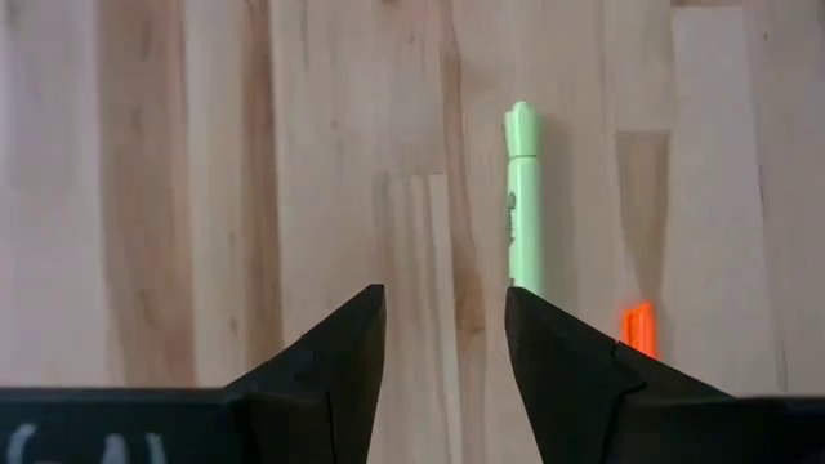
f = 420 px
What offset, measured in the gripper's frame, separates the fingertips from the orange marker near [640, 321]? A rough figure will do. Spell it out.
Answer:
right by four inches / down by two inches / forward by four inches
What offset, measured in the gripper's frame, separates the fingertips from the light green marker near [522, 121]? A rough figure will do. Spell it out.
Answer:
right by two inches / up by one inch / forward by five inches
